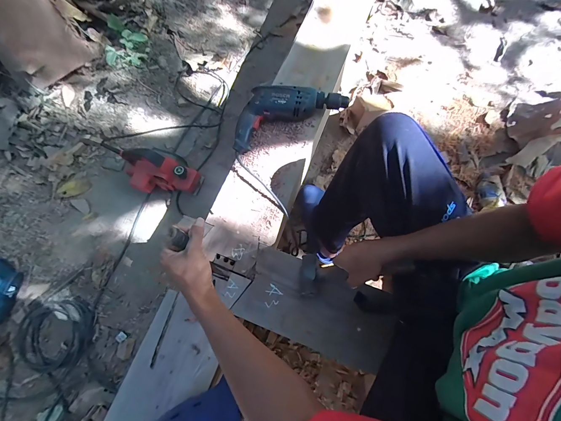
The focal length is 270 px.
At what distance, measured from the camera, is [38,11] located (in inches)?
37.54

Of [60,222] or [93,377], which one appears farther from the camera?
[60,222]

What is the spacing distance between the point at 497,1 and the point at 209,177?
4.777ft

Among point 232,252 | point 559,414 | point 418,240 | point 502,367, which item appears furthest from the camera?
point 232,252

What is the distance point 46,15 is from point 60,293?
38.16 inches

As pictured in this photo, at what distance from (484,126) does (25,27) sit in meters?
1.671

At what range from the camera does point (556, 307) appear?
240mm

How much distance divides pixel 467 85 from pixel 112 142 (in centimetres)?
137.7

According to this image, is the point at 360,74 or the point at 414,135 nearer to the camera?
the point at 414,135

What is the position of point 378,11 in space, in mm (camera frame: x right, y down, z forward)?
(420, -860, 1183)

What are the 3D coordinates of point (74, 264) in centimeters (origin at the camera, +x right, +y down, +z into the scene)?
(-67.1, 17.5, 89.3)

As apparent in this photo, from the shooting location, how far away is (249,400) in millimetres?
331

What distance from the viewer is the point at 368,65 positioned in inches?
44.10

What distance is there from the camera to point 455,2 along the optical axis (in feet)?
3.905

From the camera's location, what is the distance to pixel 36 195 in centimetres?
96.1

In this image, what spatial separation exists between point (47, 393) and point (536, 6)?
7.538ft

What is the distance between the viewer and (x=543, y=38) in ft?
3.699

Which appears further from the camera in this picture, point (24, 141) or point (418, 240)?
point (24, 141)

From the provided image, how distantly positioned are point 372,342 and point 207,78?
1.079 meters

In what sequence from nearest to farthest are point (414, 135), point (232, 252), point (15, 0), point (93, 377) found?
point (414, 135) < point (232, 252) < point (93, 377) < point (15, 0)

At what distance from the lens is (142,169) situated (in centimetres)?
88.2

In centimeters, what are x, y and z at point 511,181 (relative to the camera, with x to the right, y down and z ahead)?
(80.7, -10.2, 96.0)

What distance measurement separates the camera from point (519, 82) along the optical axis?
1.095m
